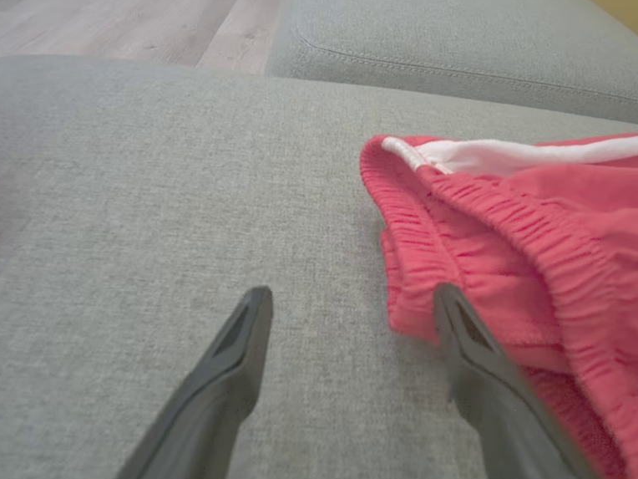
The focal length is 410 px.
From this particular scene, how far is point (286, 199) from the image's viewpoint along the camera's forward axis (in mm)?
179

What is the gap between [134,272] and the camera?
146mm

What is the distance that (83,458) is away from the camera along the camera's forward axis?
0.339ft

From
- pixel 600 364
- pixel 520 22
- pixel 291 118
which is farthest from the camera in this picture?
pixel 520 22

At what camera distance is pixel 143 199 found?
17.4 centimetres

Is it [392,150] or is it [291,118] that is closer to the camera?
[392,150]

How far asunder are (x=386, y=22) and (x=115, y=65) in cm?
30.3

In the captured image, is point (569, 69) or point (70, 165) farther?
point (569, 69)

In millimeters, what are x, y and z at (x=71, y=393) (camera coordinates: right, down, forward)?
(-69, 43, 115)

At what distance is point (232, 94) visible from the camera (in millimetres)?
258

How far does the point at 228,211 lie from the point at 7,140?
0.398 feet

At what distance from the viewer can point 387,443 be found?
10.8cm

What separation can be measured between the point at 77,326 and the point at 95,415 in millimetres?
32

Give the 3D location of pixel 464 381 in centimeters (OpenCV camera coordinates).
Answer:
(2.9, 2.8, 7.7)

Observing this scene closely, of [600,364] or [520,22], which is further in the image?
[520,22]

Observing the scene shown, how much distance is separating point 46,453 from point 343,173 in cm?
15.1

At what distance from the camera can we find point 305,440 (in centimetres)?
10.8

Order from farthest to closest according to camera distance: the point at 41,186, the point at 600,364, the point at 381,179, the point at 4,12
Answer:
the point at 4,12 > the point at 41,186 > the point at 381,179 > the point at 600,364

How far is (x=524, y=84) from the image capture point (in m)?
0.44

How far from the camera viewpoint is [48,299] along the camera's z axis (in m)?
0.14

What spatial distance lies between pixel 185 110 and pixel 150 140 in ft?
0.12

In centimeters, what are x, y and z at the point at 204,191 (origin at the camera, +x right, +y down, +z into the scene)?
(-4.9, -2.1, 18.1)

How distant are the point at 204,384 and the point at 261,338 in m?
0.02
